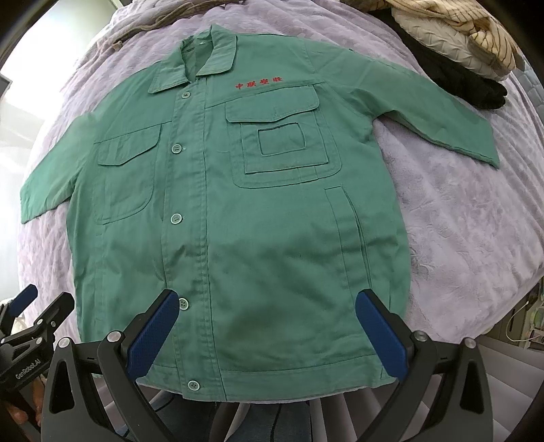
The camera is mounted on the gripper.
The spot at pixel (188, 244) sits 241 mm from the camera.
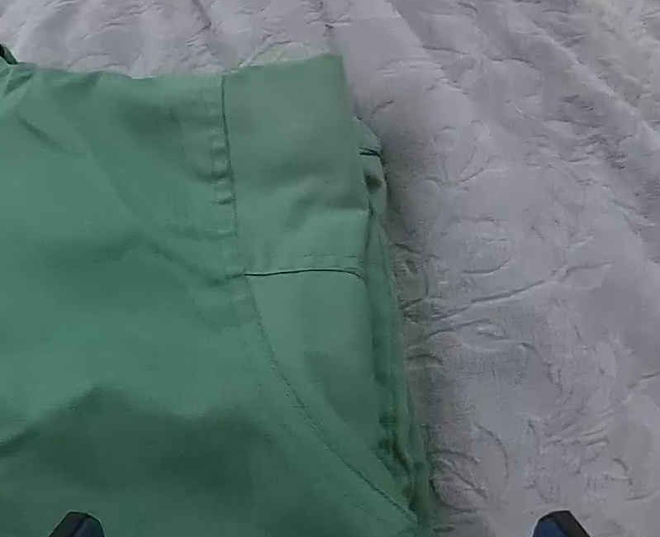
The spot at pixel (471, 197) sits 225 mm from the camera.
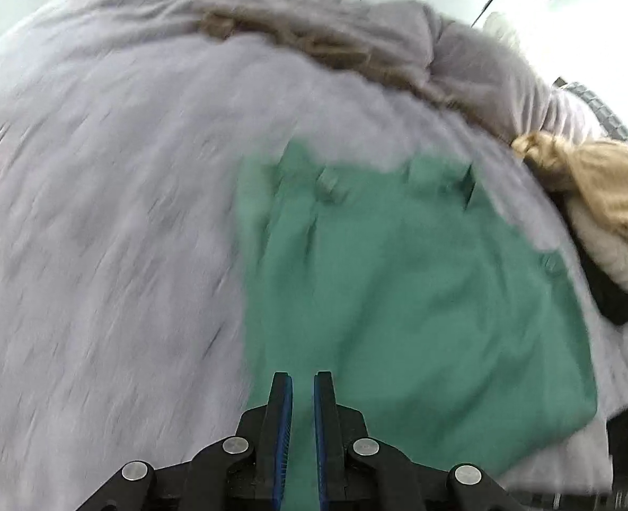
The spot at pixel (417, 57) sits 648 mm from the camera.
